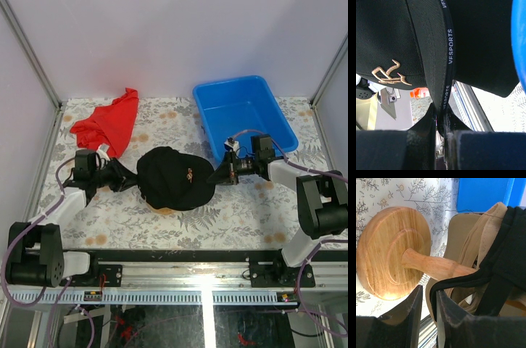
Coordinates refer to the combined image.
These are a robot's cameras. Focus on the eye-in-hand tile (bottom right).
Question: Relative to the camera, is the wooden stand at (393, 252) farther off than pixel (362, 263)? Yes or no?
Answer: Yes.

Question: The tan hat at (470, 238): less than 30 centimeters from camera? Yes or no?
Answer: Yes.

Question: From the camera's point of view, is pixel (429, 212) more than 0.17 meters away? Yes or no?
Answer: Yes.

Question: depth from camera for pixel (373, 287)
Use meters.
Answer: About 0.204 meters.

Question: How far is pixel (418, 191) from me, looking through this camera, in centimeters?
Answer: About 26.6 centimeters.

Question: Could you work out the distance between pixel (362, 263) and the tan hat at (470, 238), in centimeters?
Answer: About 14.1 centimeters.

